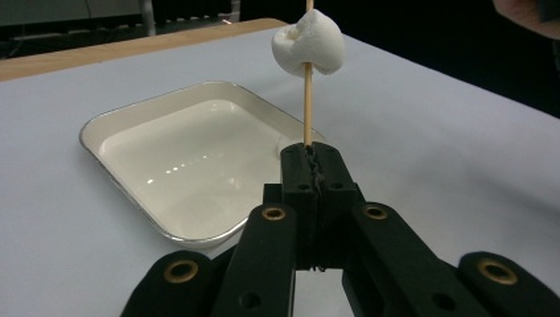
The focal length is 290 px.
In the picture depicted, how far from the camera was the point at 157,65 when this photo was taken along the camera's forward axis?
0.340 m

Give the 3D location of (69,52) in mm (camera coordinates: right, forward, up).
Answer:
(-279, 376, 141)

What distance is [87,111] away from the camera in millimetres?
256

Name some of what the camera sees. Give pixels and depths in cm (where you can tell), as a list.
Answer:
- tray (124, 119): 23.8 cm
- wooden skewer (307, 105)
- white marshmallow (308, 42): 12.7 cm

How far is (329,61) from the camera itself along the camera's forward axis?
5.41 inches

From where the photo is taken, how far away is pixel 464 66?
71.7 centimetres

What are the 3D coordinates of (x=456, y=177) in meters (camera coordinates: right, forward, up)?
(0.163, 0.264, -0.017)

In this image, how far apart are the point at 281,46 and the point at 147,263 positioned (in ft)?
0.457

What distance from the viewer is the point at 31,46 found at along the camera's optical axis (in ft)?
4.951

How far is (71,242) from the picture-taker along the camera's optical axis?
0.541 feet

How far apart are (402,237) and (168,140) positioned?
21.6cm

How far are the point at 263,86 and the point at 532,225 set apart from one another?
28.6cm

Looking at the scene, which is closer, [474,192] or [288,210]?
[288,210]

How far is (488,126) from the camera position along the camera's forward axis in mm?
348

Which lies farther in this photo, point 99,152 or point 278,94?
point 278,94

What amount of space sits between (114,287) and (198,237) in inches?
1.97

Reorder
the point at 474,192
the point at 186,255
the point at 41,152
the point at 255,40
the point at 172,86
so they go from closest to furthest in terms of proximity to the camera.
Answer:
the point at 186,255 → the point at 41,152 → the point at 474,192 → the point at 172,86 → the point at 255,40

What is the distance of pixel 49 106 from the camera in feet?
0.832
